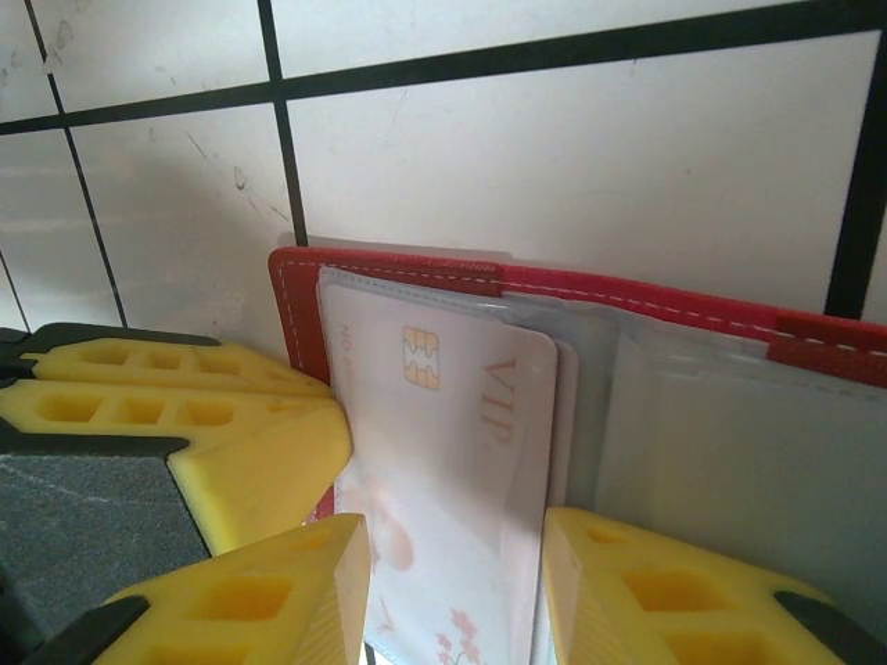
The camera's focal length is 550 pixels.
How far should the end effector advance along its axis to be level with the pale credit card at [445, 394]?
18 mm.
